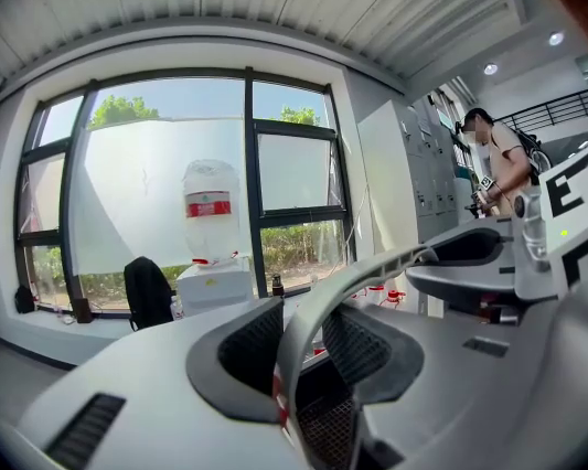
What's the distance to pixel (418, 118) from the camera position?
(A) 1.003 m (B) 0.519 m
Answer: A
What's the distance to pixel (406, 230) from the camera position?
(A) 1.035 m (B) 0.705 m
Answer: A
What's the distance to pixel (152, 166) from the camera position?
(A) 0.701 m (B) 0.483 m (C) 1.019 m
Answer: C
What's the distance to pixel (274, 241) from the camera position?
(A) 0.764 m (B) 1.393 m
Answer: B
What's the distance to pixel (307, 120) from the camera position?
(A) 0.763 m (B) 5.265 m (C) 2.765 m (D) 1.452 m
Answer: D
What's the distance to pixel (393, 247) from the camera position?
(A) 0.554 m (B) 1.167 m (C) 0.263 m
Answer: B
